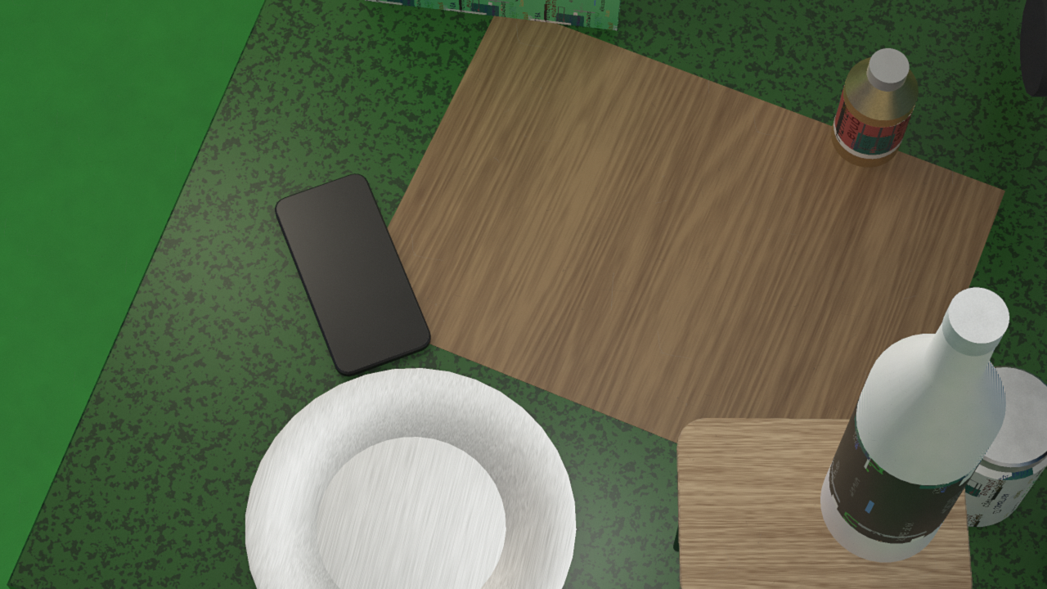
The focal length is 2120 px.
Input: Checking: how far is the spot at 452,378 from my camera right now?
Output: approx. 160cm
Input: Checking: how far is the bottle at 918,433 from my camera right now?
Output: approx. 113cm
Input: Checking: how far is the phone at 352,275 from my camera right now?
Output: approx. 164cm
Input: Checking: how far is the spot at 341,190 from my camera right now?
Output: approx. 167cm
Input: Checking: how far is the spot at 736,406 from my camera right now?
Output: approx. 161cm
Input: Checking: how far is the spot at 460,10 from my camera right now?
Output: approx. 174cm
